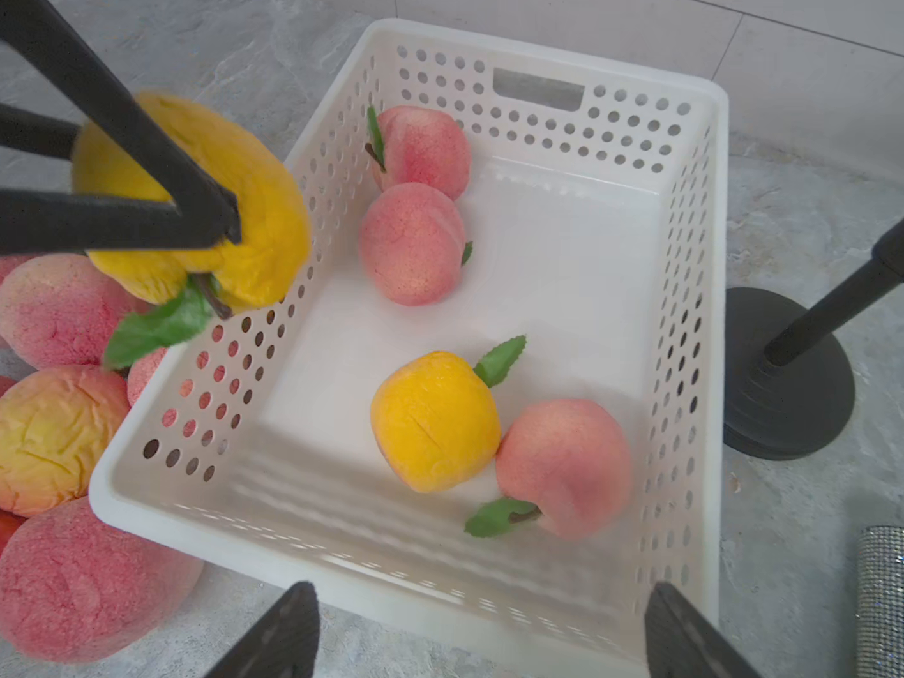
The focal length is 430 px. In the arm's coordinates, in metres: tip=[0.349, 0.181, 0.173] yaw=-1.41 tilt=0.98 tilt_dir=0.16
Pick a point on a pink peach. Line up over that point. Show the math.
Pink peach: pixel (563, 453)
Where the gripper would land: (478, 606)
Offset right in the image ≈ 0.039 m
Offset up in the image ≈ 0.060 m
Image right, in the arm's axes = (cos(yaw), sin(yaw)) = (cos(-1.41), sin(-1.41)) = (0.160, -0.987)
Image up, in the arm's axes = (-sin(yaw), cos(yaw)) = (0.987, 0.160)
Move = offset right * image right + offset up * image up = 0.039 * (0.160, -0.987) + 0.060 * (0.987, 0.160) = (0.065, -0.029) m
Goal = tip + move = (0.349, 0.181) + (0.065, -0.029) = (0.414, 0.152) m
Length of the move = sqrt(0.065^2 + (-0.029)^2) = 0.071 m
Lined up already (within 0.02 m)? 0.071 >= 0.02, so no
